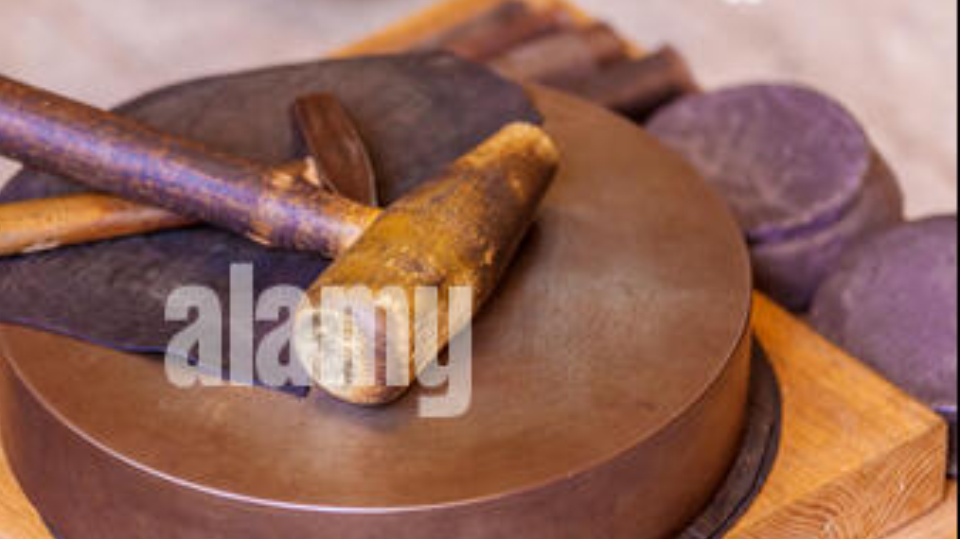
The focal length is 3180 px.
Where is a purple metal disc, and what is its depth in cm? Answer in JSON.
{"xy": [771, 154], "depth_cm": 135.8}
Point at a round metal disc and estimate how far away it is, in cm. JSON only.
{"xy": [401, 478], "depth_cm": 107.1}
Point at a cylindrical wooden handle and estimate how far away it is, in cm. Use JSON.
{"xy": [32, 126], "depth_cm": 114.8}
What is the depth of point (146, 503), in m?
1.089
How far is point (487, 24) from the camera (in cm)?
149.9
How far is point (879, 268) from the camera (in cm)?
130.9
